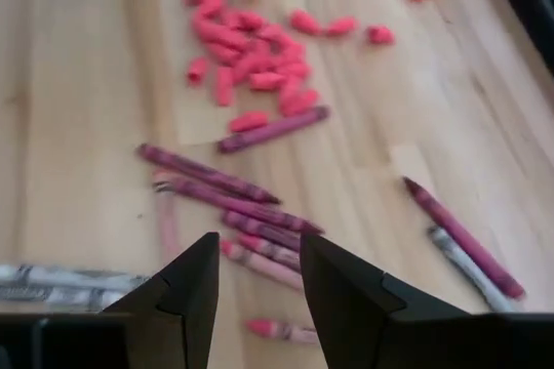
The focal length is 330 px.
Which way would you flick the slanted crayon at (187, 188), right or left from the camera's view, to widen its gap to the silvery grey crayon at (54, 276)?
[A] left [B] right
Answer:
B
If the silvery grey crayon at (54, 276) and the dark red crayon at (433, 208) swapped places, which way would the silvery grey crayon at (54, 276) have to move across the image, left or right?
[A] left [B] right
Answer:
B
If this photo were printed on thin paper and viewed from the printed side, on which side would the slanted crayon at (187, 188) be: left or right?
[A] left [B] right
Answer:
A
